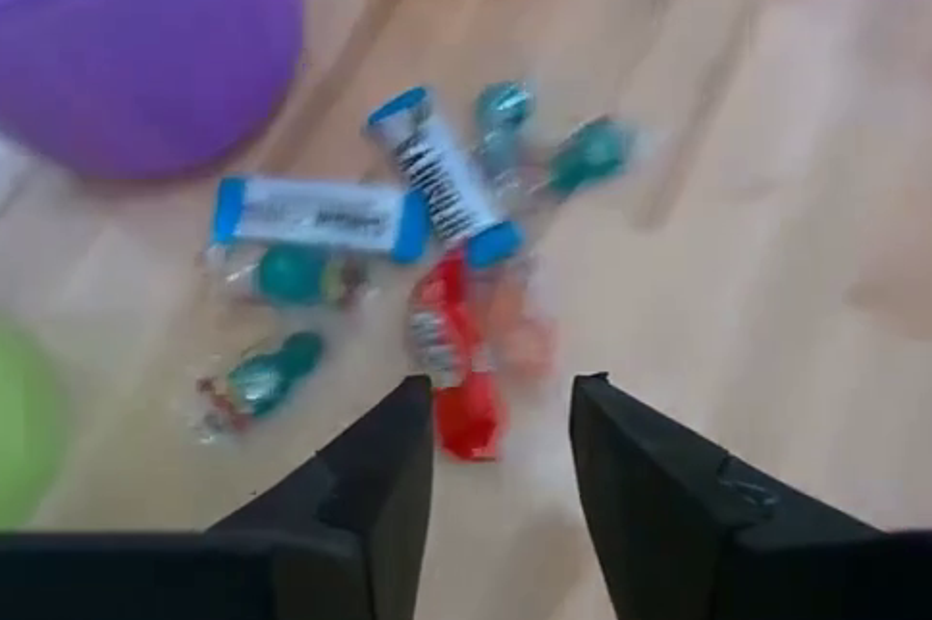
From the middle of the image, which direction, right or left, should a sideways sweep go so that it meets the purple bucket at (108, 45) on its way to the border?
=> Left
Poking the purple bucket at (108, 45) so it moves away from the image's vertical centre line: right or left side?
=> Right
